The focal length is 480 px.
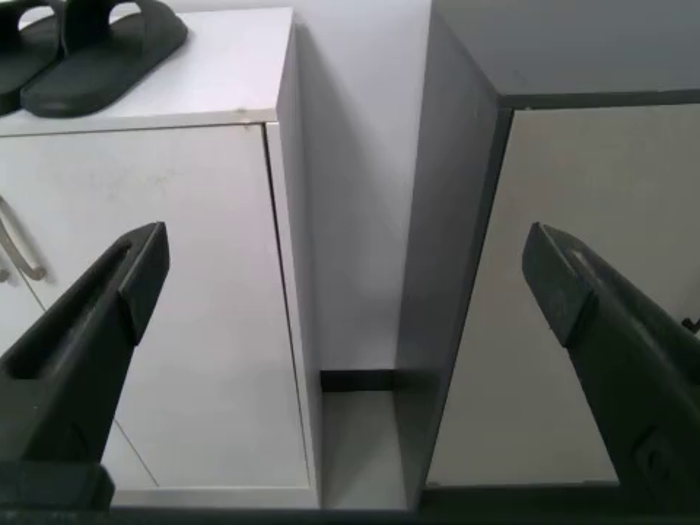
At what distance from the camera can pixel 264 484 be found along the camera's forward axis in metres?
0.73

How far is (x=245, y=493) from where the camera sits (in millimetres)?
745

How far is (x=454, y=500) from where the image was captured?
721mm

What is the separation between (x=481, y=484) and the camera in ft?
2.37

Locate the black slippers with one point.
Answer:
(57, 53)

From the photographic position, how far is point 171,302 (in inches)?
17.99

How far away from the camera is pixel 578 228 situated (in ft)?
1.32
